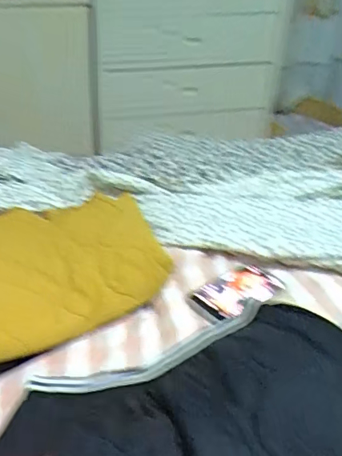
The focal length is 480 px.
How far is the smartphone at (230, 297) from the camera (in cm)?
77.5
